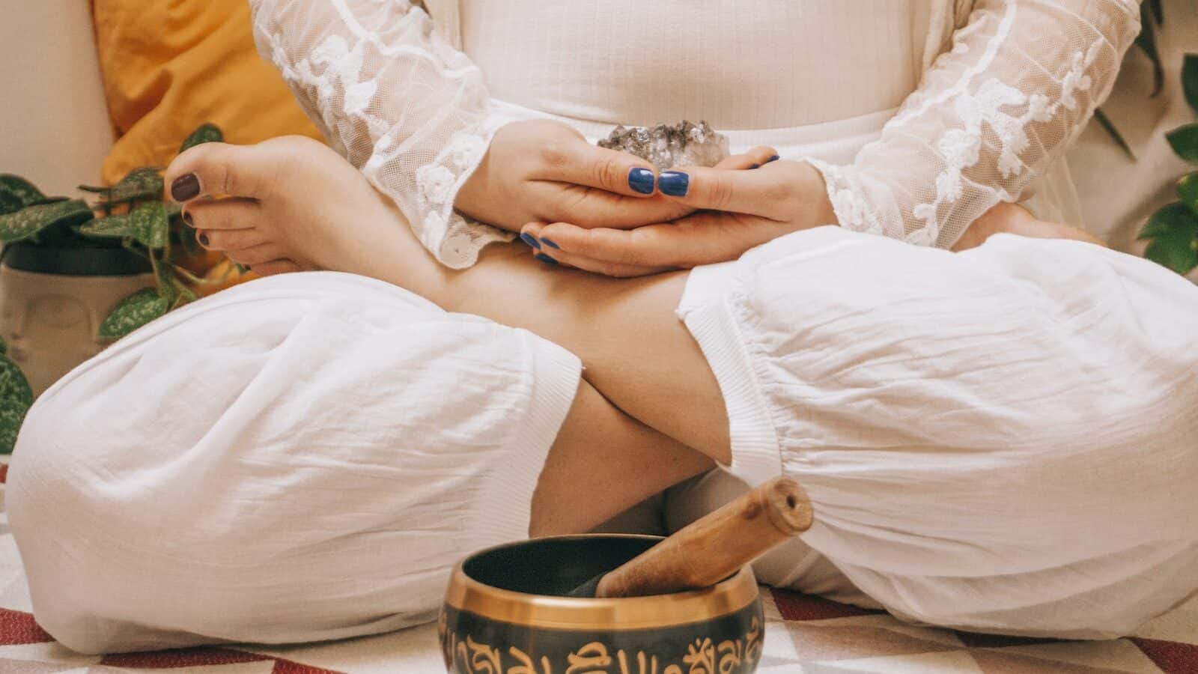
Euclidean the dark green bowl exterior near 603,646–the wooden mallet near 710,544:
57 mm
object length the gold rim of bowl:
119 mm
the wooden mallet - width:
24 mm
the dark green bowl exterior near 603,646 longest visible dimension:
124 mm
